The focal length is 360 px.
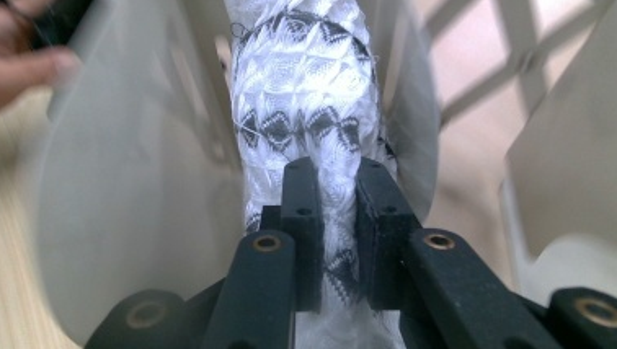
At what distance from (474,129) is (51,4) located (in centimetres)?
30.6

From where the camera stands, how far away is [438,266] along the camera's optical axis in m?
0.06

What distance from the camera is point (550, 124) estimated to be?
0.20 metres

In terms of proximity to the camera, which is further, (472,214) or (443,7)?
(472,214)

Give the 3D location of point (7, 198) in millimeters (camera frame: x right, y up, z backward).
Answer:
(-234, -18, -268)

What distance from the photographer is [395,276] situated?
7.7 cm

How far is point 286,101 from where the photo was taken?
9.7cm

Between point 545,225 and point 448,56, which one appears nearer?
point 545,225

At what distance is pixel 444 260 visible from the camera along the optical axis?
64 mm

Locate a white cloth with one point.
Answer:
(306, 108)

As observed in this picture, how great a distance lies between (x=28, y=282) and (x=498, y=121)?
36.1 cm

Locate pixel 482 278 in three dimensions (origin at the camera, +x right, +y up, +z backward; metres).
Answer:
(0.029, -0.017, -0.060)

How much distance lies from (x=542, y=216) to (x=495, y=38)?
209mm

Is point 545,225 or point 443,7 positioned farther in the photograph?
point 545,225

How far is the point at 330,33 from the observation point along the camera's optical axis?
0.10 m

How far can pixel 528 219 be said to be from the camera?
22.6 centimetres

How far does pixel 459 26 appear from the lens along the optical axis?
0.36 metres

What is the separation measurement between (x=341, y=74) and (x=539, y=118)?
0.537 ft
